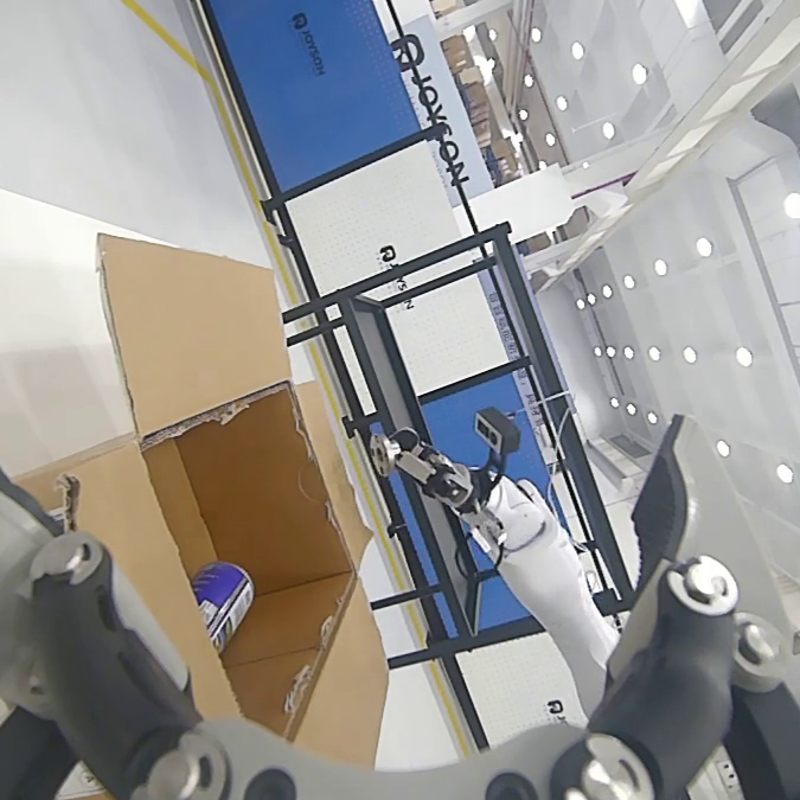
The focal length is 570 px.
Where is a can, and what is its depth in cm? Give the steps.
Location: (222, 597)
Edge pixels: (215, 562), (237, 628)
Size in pixels = sqrt((237 - 215)**2 + (628 - 562)**2) = 70 px
Physical size ~ 6.8 cm
Distance = focal length * physical size / size in pixels = 570 * 6.8 / 70 = 55.4 cm
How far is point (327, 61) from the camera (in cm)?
321.4
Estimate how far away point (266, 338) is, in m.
0.564
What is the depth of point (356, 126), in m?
3.219
